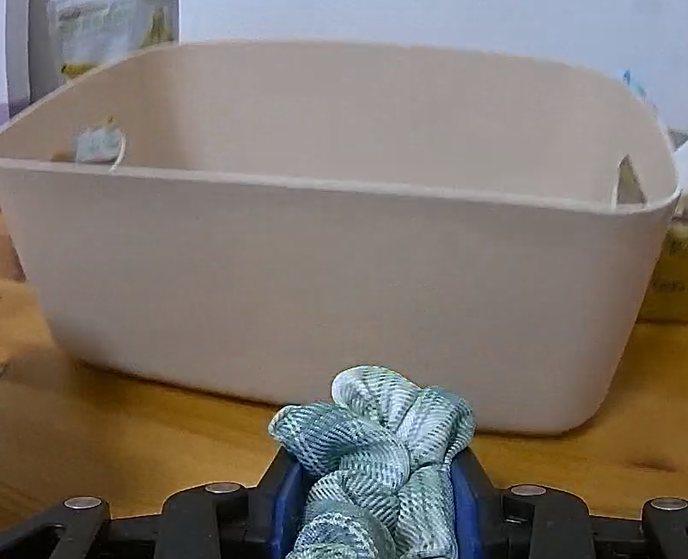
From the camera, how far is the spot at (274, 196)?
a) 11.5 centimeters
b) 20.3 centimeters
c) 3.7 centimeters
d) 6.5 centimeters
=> b
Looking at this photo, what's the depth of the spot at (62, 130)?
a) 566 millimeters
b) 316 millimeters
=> b
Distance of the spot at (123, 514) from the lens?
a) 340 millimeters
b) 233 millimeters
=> b
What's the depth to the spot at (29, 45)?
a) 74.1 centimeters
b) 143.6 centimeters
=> a
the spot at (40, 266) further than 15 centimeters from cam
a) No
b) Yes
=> b
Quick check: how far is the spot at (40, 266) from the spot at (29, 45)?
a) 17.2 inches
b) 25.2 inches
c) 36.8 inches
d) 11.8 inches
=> b
